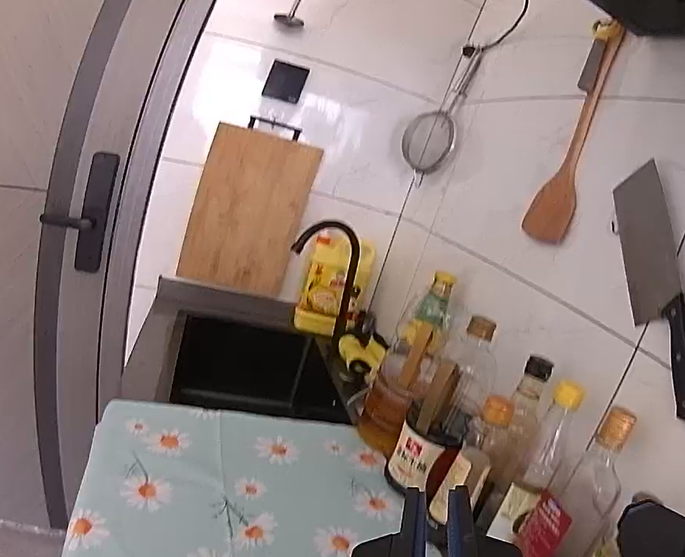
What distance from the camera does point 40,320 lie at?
106.9cm

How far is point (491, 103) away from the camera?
88.8 centimetres

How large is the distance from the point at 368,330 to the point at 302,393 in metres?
0.22

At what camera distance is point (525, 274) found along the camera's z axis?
0.66 metres

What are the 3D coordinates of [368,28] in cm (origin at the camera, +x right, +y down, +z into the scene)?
(3.3, -60.0, 103.8)

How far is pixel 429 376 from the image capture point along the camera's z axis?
2.166 ft

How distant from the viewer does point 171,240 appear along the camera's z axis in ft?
3.59

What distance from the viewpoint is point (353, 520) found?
0.52 meters

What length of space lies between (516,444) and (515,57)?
746mm

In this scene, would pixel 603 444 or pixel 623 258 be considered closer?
pixel 603 444

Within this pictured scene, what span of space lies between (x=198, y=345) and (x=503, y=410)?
76.8cm

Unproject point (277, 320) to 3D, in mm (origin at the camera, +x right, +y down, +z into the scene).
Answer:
(-156, 97, 1140)

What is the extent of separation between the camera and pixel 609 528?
1.154 feet

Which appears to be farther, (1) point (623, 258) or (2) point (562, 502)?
(1) point (623, 258)

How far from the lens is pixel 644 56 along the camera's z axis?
0.51m

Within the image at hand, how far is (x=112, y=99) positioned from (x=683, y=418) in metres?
1.20

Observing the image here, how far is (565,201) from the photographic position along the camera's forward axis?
1.974ft

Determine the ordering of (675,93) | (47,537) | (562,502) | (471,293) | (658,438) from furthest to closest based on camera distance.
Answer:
(47,537) > (471,293) > (675,93) > (562,502) > (658,438)

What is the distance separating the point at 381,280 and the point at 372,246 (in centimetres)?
9.8

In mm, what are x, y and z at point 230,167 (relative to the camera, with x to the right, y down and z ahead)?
(-256, -255, 1052)

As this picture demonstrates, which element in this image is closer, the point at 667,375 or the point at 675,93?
the point at 667,375

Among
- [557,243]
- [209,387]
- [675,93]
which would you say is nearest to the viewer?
[675,93]

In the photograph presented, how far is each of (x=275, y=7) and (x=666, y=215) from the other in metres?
0.94
